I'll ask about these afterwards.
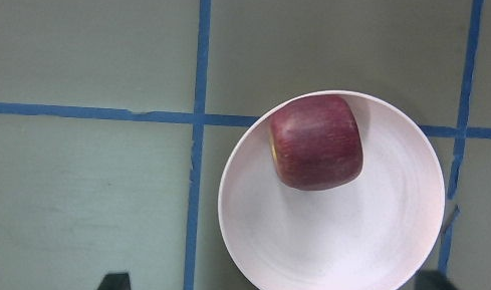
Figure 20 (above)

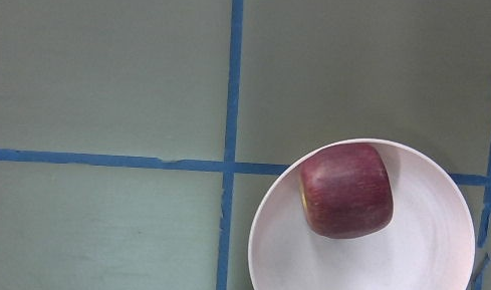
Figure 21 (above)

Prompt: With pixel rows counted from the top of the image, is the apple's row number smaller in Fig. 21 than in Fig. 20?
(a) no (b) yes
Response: a

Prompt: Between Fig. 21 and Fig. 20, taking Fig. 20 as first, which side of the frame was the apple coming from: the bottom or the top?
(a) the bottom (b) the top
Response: b

